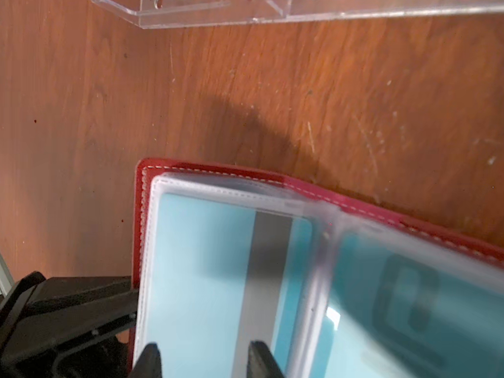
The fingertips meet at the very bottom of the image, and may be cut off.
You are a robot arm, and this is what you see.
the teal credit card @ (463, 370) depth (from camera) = 8.2 cm
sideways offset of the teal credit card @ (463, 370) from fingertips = right by 6.6 cm
